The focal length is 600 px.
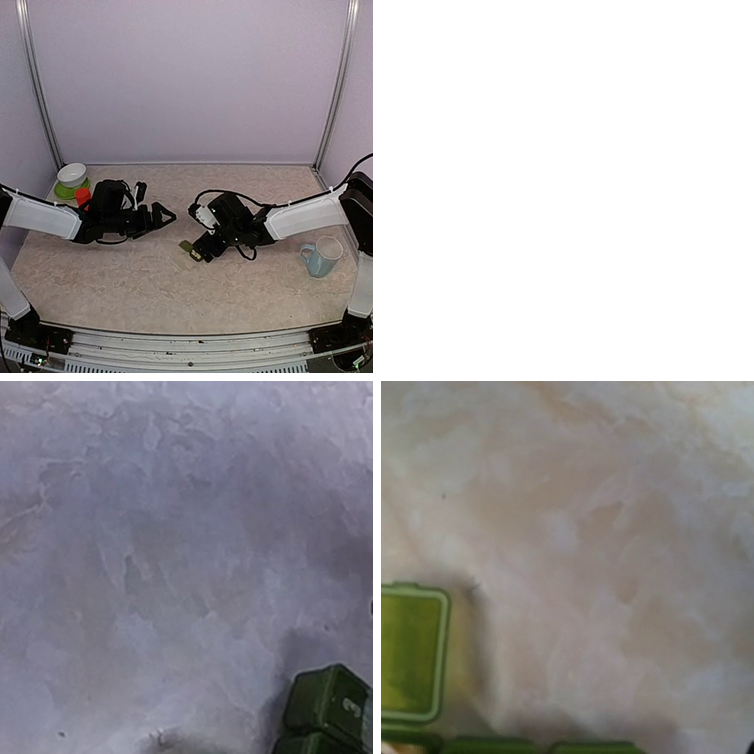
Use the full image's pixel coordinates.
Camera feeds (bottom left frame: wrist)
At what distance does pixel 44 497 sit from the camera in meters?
0.20

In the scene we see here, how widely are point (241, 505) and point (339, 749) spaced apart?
11.2 cm

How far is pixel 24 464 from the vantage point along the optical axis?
0.20 m

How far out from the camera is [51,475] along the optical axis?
0.668 feet

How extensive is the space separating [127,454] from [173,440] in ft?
0.08

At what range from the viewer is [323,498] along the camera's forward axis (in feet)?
0.99

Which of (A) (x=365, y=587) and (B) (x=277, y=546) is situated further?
(A) (x=365, y=587)

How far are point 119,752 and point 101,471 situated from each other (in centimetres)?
10.0

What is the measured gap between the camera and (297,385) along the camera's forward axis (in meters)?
0.32

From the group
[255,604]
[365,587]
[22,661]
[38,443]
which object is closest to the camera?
[22,661]

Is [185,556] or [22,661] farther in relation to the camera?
[185,556]

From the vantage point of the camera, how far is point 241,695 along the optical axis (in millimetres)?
231

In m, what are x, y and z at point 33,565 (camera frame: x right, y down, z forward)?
(-0.050, -0.001, 0.190)

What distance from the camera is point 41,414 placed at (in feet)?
0.68

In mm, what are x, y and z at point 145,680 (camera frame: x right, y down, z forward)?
(-15, 39, 205)

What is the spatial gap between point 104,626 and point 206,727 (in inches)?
2.12

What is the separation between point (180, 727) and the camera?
0.21 meters
